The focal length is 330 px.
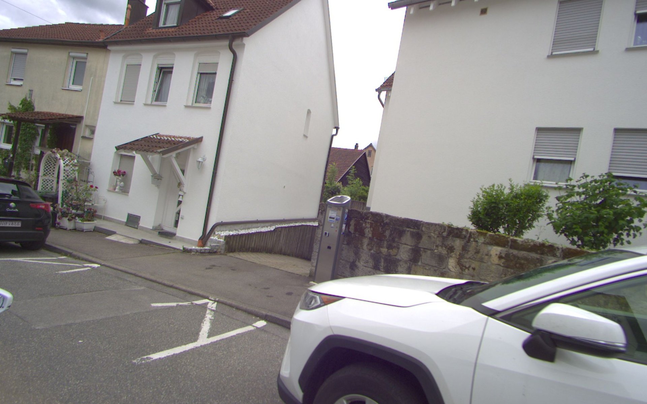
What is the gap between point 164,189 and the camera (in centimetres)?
1038

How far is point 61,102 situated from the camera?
12.1m

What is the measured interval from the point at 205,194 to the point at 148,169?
7.47 feet

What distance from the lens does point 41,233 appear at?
661 centimetres

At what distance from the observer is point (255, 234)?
33.1 feet

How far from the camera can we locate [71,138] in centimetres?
1231

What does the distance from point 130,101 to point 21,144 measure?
4.95 m

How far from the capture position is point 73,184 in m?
9.33

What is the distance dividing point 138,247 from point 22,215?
2.60m

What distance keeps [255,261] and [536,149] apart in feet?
23.0

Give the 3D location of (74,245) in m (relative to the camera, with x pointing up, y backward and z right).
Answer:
(-0.76, -7.50, -5.65)

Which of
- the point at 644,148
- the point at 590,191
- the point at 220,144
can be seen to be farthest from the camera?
the point at 220,144

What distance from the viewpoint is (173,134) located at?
1013 cm

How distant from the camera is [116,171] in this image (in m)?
11.3

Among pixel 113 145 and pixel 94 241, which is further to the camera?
pixel 113 145

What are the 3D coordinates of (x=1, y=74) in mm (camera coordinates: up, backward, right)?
(5133, -12973, -12605)

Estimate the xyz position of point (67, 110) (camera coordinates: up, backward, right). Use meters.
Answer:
(3.51, -12.06, -9.33)

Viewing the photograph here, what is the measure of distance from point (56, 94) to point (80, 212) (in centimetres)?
579

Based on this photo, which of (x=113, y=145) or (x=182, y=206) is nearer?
(x=182, y=206)

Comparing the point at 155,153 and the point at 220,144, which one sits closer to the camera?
the point at 155,153

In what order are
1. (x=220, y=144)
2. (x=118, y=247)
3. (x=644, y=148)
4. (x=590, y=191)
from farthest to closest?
(x=220, y=144), (x=118, y=247), (x=644, y=148), (x=590, y=191)

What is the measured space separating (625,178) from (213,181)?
941 cm

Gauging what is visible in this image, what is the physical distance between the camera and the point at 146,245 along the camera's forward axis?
28.7ft
